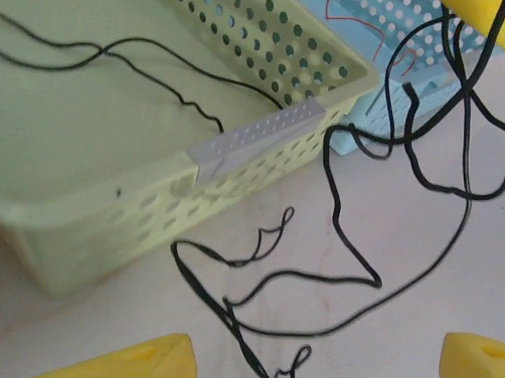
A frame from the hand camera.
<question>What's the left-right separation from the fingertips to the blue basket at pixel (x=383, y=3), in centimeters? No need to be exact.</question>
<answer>7 centimeters to the right</answer>
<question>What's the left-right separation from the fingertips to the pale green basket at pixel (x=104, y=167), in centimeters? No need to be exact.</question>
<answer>12 centimeters to the left</answer>
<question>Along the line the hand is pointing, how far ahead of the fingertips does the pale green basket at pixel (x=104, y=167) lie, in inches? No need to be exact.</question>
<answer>6 inches</answer>
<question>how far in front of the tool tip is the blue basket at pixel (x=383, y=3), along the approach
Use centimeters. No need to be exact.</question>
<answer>42 centimeters</answer>
